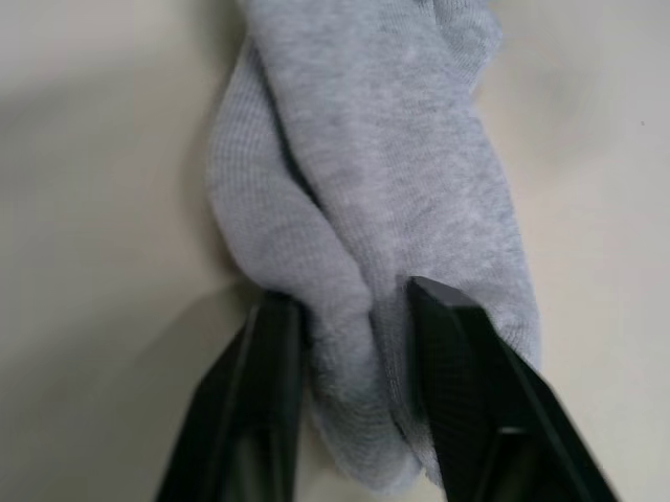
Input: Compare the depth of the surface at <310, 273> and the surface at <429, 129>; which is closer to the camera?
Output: surface at <310, 273>
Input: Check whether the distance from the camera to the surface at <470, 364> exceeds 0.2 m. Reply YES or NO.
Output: NO
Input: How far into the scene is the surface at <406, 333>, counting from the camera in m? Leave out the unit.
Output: 0.091
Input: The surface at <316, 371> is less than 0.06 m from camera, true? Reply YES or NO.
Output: NO
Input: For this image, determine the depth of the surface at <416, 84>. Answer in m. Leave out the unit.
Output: 0.109
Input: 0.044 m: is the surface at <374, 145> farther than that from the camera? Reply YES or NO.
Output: YES
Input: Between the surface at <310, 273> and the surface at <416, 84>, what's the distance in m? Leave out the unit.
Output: 0.064
